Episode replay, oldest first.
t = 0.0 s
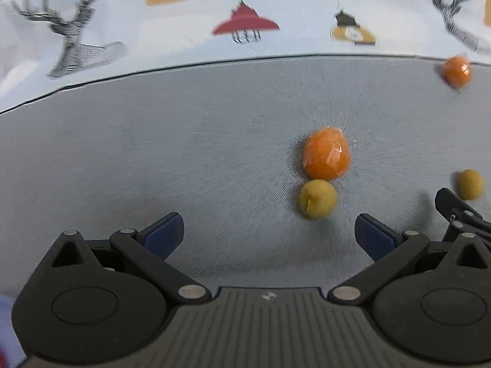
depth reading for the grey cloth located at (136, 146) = 20 cm
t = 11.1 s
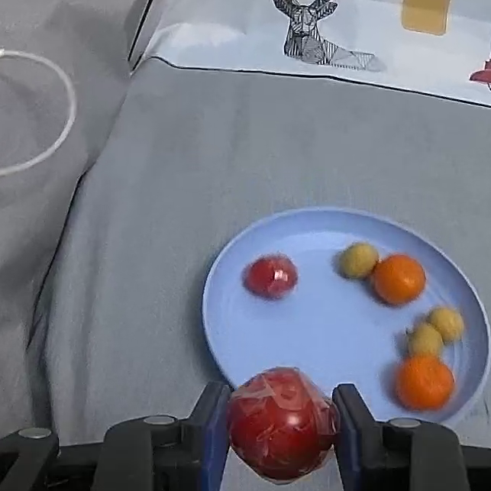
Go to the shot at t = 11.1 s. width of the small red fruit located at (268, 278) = 3 cm
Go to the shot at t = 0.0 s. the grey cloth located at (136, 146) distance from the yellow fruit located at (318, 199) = 15 cm
